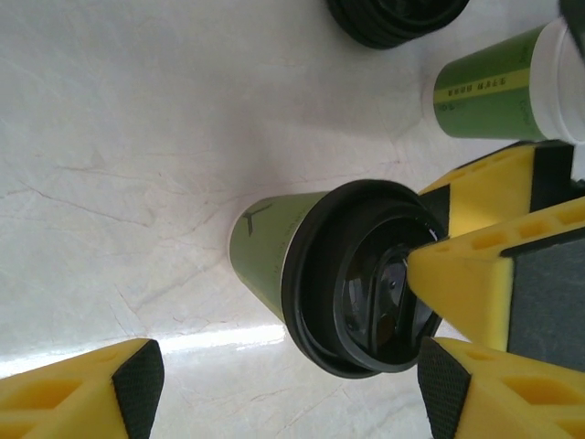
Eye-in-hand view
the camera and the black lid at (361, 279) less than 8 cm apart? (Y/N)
N
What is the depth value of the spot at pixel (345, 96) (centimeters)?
27.3 cm
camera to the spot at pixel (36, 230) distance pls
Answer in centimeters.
18.3 cm
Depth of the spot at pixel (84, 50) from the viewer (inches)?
7.3 in
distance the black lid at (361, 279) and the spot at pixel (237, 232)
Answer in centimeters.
10.6 cm
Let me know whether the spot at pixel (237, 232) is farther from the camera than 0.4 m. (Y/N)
N
